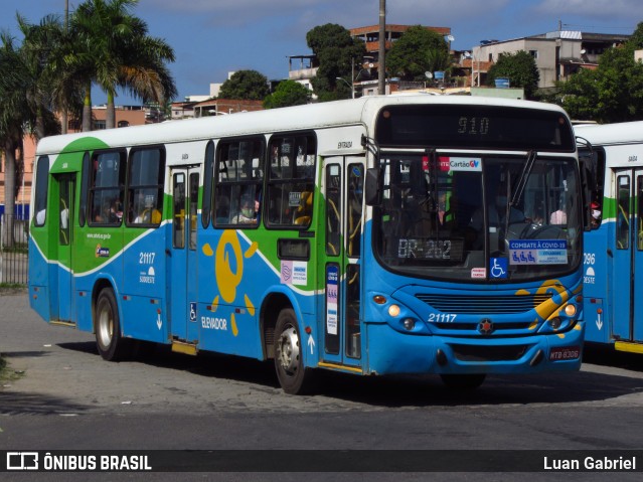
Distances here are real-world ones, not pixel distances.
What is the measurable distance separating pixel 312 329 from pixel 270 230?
4.85 ft

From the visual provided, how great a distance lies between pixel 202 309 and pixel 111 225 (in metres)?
3.20

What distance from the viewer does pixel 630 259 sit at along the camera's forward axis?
1628 centimetres

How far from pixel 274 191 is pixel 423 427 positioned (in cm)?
397

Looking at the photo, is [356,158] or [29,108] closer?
[356,158]

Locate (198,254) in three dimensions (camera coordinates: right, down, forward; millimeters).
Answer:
(-1530, 163, 15843)

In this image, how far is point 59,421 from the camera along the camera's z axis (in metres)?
11.8

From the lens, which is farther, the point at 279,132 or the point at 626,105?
the point at 626,105

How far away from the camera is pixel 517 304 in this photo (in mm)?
12696

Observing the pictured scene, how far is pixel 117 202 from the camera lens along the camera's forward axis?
59.8 ft

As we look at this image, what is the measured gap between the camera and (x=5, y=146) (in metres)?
57.1

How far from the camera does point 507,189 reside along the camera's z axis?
1275 centimetres

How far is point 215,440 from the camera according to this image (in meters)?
10.5

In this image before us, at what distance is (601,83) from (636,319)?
50821mm

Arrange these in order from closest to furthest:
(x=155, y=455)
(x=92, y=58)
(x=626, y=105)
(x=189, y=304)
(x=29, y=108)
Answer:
(x=155, y=455) < (x=189, y=304) < (x=92, y=58) < (x=29, y=108) < (x=626, y=105)

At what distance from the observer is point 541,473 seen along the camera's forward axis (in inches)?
350

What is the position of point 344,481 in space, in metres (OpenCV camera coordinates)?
(0.16, 1.64, 8.66)

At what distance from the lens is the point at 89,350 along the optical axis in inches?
790

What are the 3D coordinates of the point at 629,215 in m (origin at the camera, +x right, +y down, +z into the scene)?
(3.96, -0.32, 16.35)

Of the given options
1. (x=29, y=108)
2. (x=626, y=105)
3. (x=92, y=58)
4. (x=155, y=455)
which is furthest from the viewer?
(x=626, y=105)

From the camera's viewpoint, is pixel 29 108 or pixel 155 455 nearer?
pixel 155 455

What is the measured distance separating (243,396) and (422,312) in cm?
269

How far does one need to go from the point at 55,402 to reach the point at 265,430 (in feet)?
11.1
